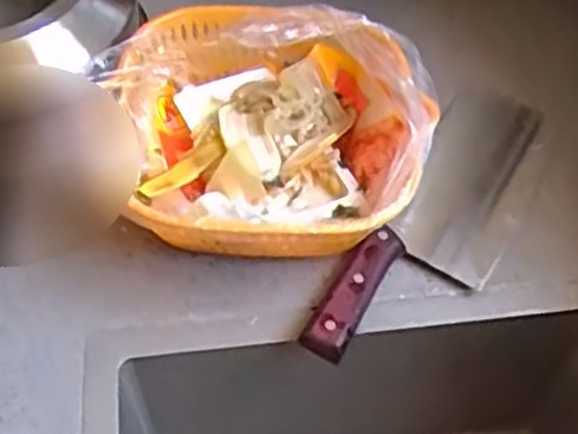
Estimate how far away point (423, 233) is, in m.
0.59
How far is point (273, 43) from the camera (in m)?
0.55
